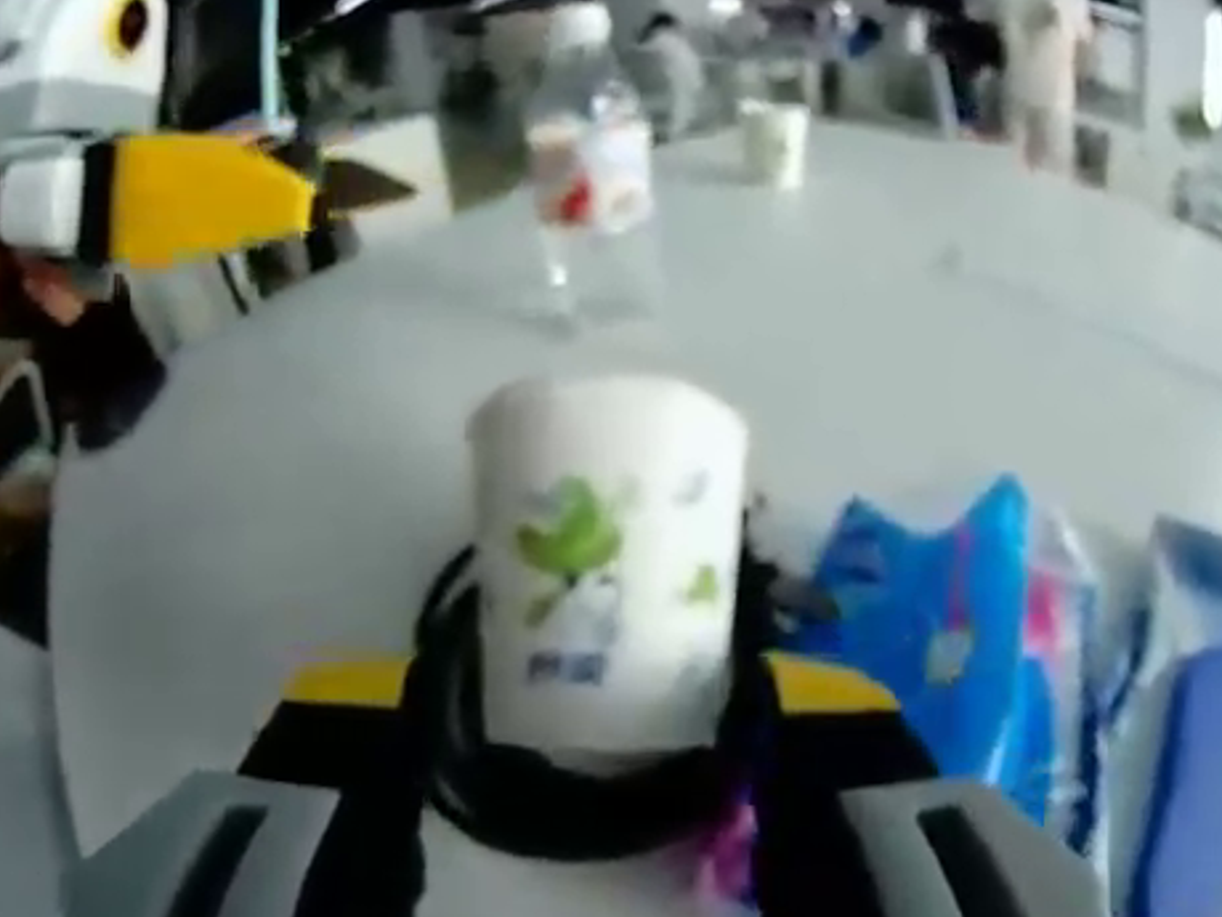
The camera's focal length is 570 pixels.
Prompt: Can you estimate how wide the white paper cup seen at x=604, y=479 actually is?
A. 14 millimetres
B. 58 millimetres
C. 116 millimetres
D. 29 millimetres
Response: B

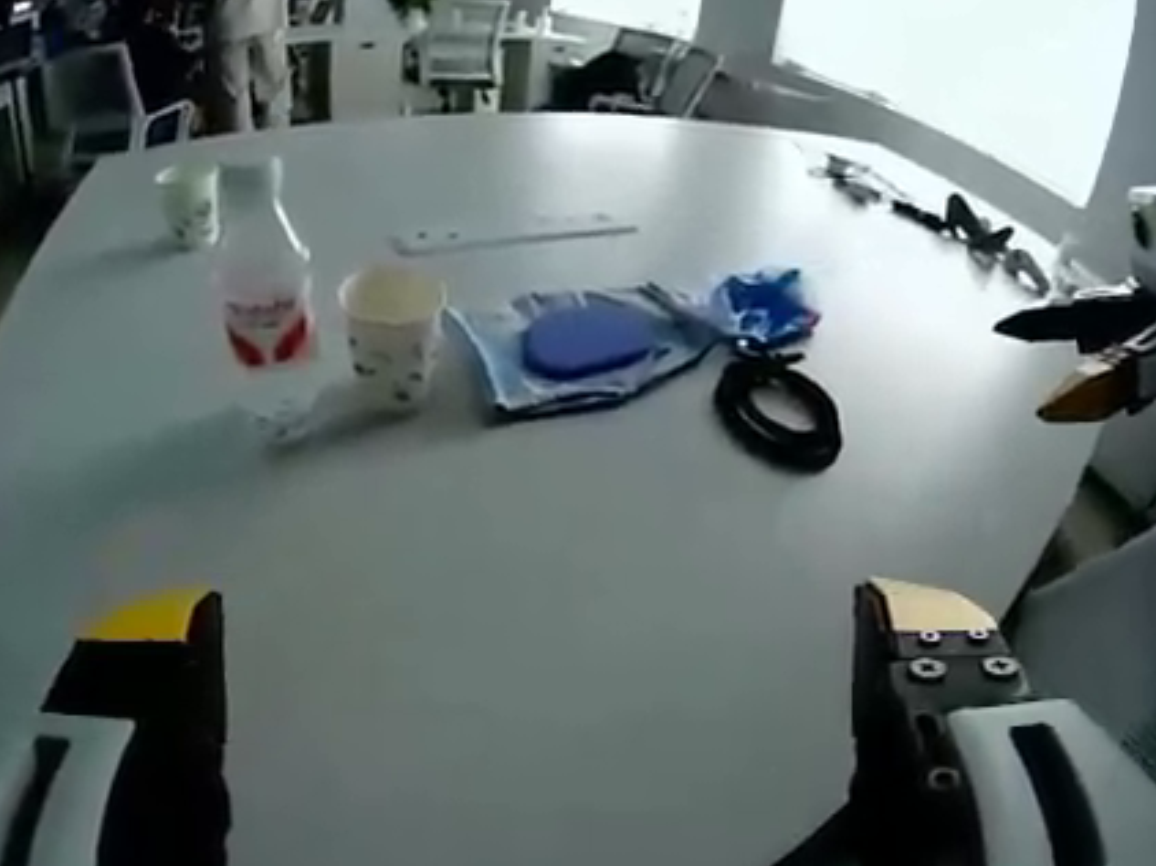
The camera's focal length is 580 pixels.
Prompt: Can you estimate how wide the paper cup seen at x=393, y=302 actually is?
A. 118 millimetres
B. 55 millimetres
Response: B

